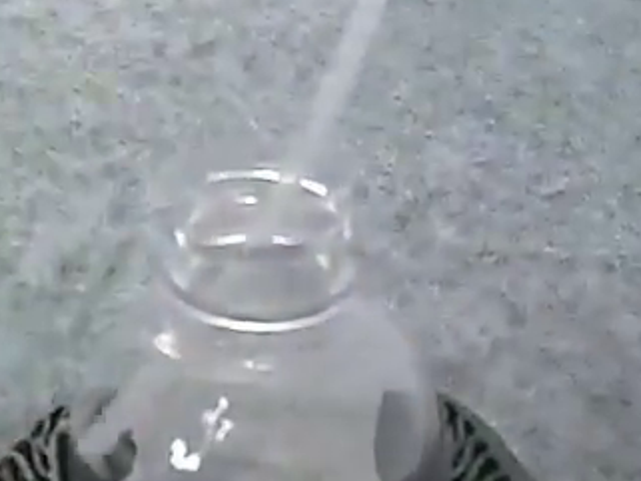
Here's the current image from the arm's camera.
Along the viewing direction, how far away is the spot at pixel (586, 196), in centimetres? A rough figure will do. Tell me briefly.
Its depth is about 31 cm.
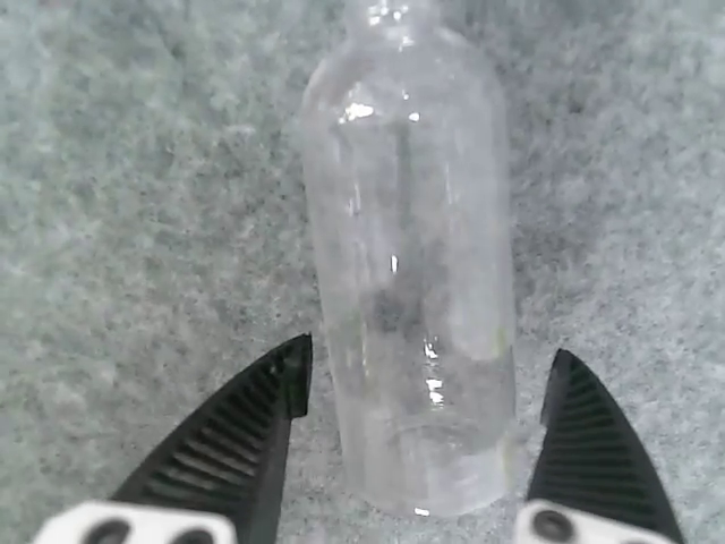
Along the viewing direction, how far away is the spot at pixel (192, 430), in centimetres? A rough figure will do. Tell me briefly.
Its depth is about 9 cm.
